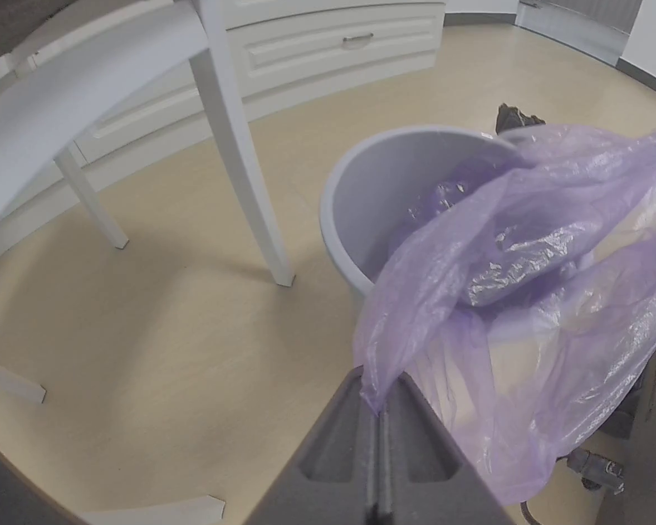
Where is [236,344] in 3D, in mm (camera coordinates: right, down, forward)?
(-131, 118, 409)

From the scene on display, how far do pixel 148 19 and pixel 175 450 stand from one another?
0.446 meters

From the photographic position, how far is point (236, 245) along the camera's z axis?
1.679 feet

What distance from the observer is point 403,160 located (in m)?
0.286

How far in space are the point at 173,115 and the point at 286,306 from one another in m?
0.557

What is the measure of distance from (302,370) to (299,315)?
0.265 feet

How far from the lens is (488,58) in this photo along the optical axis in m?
1.019

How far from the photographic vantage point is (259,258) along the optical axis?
493 mm

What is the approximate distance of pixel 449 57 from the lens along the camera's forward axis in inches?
39.65

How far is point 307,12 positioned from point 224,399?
2.731 ft

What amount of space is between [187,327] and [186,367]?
6.2cm

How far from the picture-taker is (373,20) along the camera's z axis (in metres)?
0.664

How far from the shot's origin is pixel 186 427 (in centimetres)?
34.9

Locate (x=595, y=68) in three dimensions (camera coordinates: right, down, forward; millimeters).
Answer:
(1631, -1170, 1050)

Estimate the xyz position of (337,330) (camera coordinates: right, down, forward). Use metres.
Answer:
(0.012, 0.096, 0.408)

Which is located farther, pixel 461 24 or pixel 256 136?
pixel 461 24

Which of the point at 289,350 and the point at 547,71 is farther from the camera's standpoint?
the point at 547,71

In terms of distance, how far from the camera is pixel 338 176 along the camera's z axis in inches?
9.31

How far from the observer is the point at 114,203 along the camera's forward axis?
24.22 inches

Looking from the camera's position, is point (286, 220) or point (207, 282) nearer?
point (207, 282)

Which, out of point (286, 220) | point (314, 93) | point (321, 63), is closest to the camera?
point (286, 220)

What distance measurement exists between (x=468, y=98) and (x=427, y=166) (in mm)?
716

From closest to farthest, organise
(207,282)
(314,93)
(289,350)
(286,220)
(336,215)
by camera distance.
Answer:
1. (336,215)
2. (289,350)
3. (207,282)
4. (286,220)
5. (314,93)
